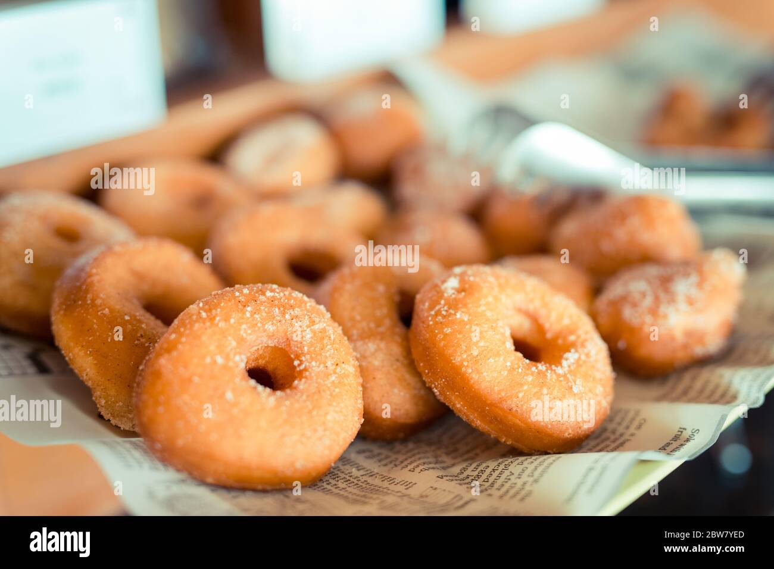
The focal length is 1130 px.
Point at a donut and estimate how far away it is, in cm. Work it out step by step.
Position in the image: (250, 390)
Edges: (136, 403), (360, 379)
Size in pixels = √((360 - 136)² + (403 - 379)²) = 225 px
Actual size ≈ 8.3 cm
Distance from the camera = focal length × actual size / size in pixels = 1130 × 8.3 / 225 = 41.7 cm
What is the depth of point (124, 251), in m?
0.472
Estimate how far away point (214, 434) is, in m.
0.402
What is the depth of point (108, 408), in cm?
44.0
